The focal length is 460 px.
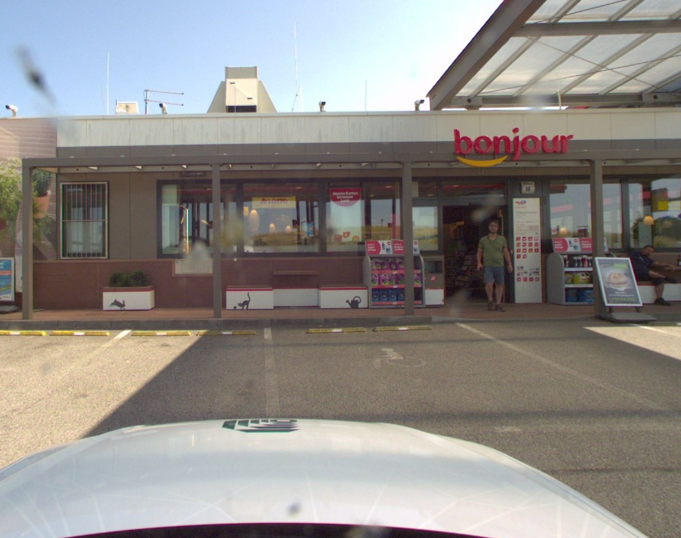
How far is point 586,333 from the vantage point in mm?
8089

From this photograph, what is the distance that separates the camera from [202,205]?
45.7ft

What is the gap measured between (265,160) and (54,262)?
17.6 ft

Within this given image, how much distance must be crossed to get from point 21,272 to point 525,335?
9880mm

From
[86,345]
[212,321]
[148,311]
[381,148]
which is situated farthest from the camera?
[381,148]

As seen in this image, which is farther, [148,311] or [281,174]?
[281,174]

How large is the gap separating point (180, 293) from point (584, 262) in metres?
8.84

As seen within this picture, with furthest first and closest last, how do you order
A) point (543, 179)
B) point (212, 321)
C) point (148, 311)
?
point (543, 179), point (148, 311), point (212, 321)

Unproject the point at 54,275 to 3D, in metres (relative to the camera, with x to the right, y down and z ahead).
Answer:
(-6.42, 0.15, 9.28)

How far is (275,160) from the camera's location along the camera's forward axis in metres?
8.61

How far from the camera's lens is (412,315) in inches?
357

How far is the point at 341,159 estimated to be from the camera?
886 cm

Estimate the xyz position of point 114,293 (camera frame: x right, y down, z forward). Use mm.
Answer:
(-4856, 537, 9093)

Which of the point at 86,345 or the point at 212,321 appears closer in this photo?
the point at 86,345

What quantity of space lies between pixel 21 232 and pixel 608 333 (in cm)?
1127

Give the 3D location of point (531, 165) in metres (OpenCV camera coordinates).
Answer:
(4.17, -2.34, 11.27)

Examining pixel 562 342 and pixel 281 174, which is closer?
pixel 562 342

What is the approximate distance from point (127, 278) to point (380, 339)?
18.3 ft

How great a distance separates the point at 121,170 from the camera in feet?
31.1

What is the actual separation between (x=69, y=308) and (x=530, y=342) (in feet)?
29.5

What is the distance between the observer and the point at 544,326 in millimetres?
8661

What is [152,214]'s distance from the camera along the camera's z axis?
9.72 meters

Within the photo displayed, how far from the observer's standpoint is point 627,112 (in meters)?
11.7
